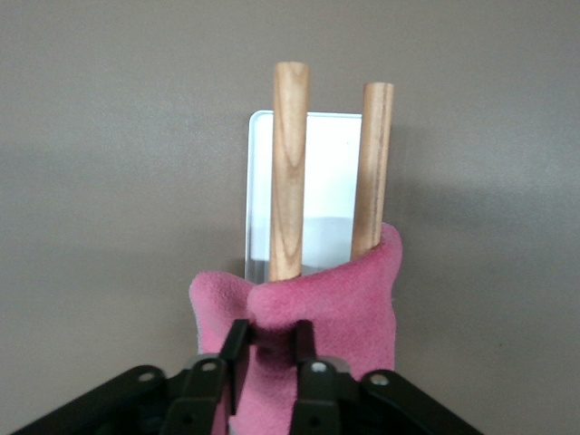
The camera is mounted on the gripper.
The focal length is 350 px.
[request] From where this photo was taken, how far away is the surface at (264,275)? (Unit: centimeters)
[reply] It's roughly 29.2 cm from the lens.
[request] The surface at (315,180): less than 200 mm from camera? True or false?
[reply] False
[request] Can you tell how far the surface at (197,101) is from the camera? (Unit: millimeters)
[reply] Estimated at 273 mm.
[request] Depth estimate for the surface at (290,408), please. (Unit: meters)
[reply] Somewhere near 0.162 m.
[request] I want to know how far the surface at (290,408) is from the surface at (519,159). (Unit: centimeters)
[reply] About 25.2 cm.
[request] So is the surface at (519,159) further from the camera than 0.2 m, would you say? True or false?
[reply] True
